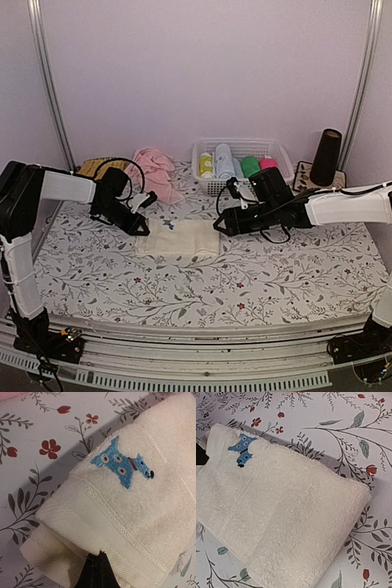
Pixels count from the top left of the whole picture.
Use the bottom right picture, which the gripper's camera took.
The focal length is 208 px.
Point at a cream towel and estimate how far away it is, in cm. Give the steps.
Position in the image: (273, 507)
Edges: (232, 551), (298, 453)
Apparent span = sqrt((298 - 232)^2 + (551 - 453)^2) = 118 px
Physical span ≈ 12.8 cm
Distance = focal length * physical span / apparent span = 208 * 12.8 / 118 = 22.6 cm
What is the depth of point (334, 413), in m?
0.233
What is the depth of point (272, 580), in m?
0.183
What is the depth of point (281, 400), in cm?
27.8
